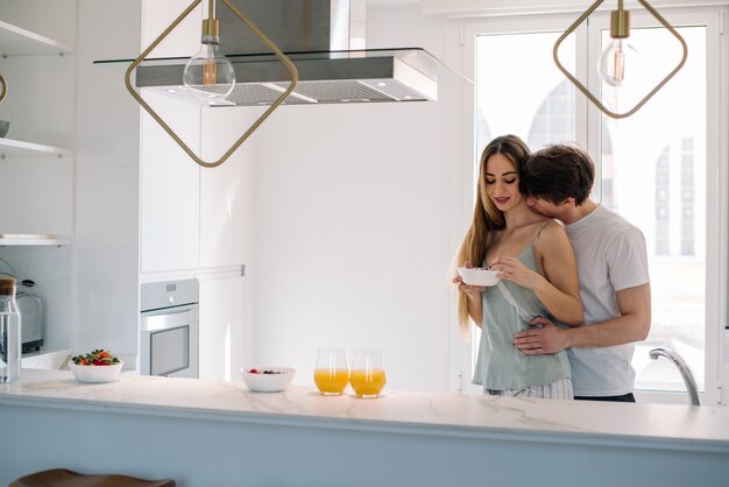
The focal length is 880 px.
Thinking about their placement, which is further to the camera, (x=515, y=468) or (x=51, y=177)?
(x=51, y=177)

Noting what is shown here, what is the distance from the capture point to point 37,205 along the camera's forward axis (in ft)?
12.0

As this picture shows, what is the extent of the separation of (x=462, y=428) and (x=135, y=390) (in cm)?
98

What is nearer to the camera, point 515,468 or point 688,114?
point 515,468

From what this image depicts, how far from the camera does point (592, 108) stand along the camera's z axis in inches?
182

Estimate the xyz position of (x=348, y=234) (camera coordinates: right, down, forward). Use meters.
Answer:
(-0.09, -0.05, 4.86)

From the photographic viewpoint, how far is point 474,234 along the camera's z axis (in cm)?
297

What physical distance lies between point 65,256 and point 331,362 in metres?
1.72

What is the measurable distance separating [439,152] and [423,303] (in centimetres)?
82

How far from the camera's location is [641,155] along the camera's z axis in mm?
4613

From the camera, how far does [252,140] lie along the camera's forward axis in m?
4.85

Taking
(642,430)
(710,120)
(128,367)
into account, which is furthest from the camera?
(710,120)

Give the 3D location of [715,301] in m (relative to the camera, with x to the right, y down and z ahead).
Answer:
(1.78, 0.29, 4.48)

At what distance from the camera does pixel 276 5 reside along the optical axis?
259 centimetres

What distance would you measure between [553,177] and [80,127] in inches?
78.8

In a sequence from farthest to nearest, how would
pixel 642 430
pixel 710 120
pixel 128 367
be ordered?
pixel 710 120, pixel 128 367, pixel 642 430

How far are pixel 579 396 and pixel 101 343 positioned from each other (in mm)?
1937

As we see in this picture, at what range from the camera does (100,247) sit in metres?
3.62

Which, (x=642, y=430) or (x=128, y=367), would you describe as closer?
(x=642, y=430)

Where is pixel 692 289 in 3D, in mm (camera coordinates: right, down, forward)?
(1687, 237, 4539)

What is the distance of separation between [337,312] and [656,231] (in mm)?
1756

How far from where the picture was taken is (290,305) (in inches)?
196

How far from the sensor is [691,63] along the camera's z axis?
4.52 metres
